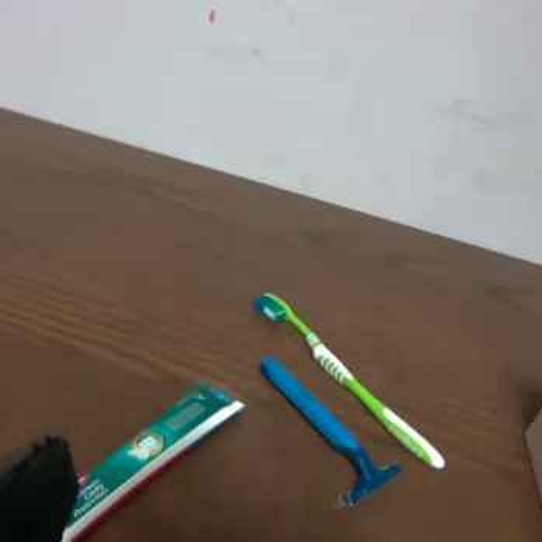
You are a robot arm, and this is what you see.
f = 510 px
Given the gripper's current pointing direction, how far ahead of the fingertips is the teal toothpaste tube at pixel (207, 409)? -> 16.2 centimeters.
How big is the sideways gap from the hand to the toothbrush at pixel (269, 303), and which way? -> 2.6 centimeters to the left.
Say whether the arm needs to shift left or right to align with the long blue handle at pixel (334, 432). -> Right.
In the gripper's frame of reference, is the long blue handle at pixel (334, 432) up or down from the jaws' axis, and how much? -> 14.1 centimeters down.
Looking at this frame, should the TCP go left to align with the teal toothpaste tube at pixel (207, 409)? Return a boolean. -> True
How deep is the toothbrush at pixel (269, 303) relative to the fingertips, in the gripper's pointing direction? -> 28.1 centimeters.
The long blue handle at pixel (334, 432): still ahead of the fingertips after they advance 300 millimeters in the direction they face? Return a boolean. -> False
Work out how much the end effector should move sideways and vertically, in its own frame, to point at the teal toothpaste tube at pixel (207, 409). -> 5.6 centimeters to the left, 12.6 centimeters down.
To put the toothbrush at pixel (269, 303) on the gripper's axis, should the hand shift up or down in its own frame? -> Down.
